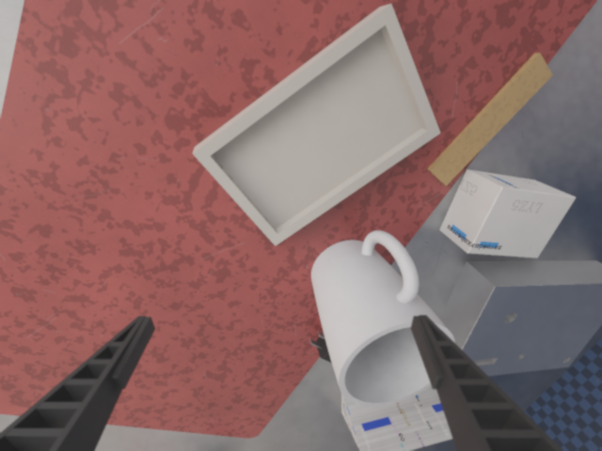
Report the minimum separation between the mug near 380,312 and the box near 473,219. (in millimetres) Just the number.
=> 63
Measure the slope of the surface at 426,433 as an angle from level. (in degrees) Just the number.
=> 90
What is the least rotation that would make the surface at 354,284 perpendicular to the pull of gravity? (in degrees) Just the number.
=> 86
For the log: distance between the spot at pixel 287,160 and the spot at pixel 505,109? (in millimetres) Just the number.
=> 184
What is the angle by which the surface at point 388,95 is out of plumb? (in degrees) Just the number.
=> 90
